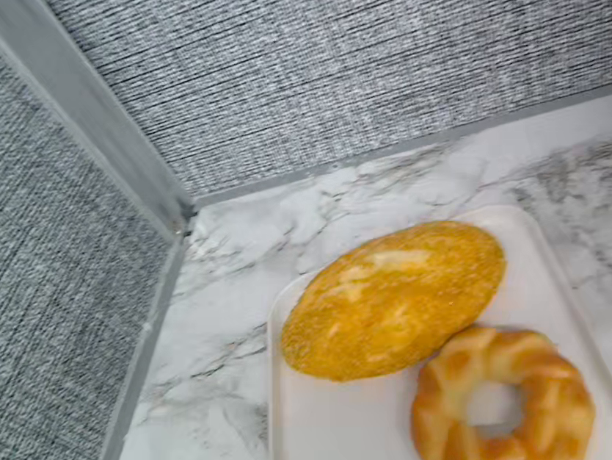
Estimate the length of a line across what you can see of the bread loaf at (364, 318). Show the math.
Real size ≈ 16.0 cm
Edges: (286, 363), (499, 243)
Size in the image = √((499 − 286)² + (363 − 243)²) = 244 px
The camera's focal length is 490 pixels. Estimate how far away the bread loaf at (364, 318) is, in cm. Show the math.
Distance = focal length × real size ÷ size in the image = 490 × 16.0 ÷ 244 = 32.1 cm
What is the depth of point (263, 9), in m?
0.448
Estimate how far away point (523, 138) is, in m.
0.421
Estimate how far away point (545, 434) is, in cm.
25.8
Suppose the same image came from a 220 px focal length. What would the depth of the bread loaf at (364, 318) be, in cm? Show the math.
Distance = focal length × real size ÷ size in the image = 220 × 16.0 ÷ 244 = 14.4 cm
